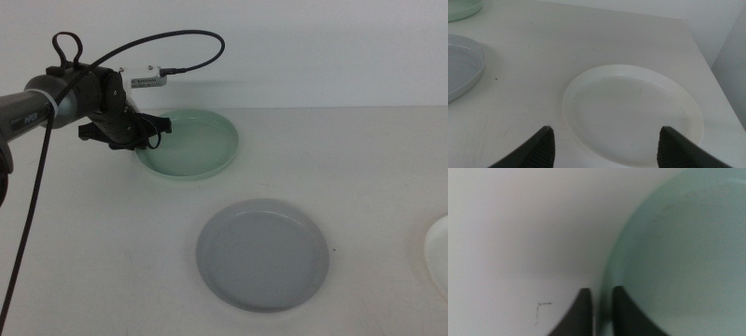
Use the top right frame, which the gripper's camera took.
How far is it, along the gripper's heading, from the fingertips to the grey bowl located at 459,65?
=> 23.3 centimetres.
Is the closest approach of the TCP's axis to the white bowl located at 634,112 within 4 centimetres? Reply YES or NO.
=> NO.
Would you say the grey bowl located at 459,65 is left or right of the gripper?
=> Left.
Distance from the jaw tips to the white bowl located at 634,112 along the approach axis?
=> 17.0 centimetres.
